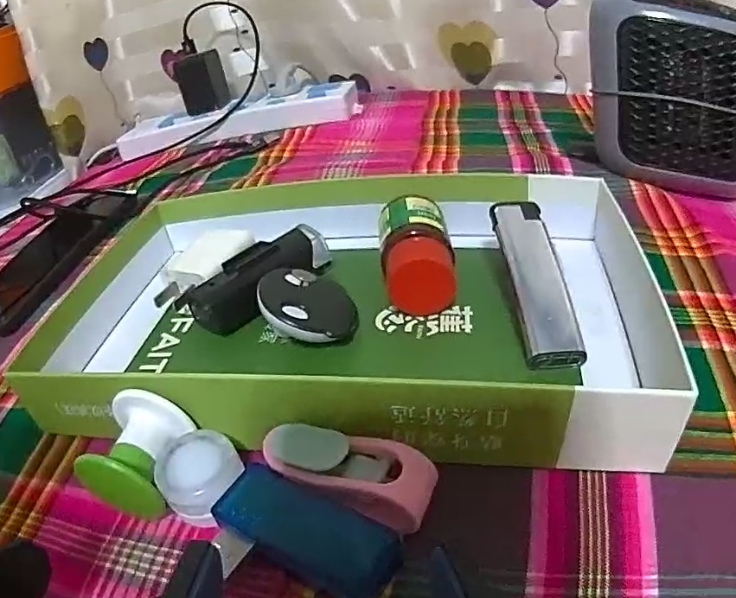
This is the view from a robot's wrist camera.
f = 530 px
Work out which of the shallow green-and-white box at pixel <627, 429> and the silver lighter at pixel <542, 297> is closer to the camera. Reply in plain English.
The shallow green-and-white box, it seems.

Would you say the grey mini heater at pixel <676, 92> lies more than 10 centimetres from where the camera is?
Yes

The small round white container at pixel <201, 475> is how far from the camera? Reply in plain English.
Depth: 14.5 centimetres.

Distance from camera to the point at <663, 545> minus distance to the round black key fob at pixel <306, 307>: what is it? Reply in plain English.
-8.0 centimetres, approximately.

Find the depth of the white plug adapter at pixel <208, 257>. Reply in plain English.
Roughly 24.6 centimetres.

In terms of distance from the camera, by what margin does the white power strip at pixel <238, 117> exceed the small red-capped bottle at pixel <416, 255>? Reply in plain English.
Something like 29.2 centimetres.

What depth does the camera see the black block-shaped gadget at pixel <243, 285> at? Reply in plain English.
It's roughly 22.3 centimetres from the lens.

